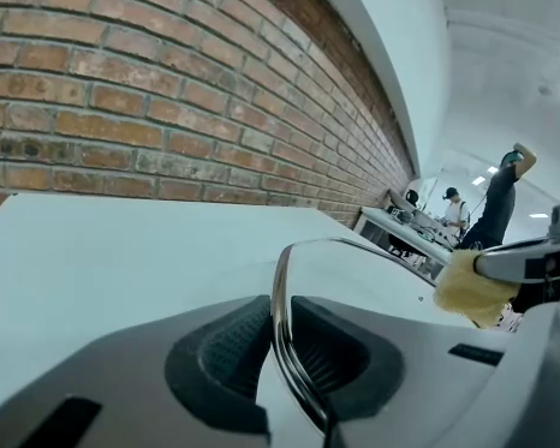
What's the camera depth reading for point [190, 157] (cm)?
40.0 cm
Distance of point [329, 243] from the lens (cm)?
40.8 cm
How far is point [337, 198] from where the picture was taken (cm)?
102.7 cm
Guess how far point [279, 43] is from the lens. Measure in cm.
36.0 cm
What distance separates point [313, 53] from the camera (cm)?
43.5 cm
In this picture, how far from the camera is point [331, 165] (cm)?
81.4 cm
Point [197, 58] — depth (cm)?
28.0 cm
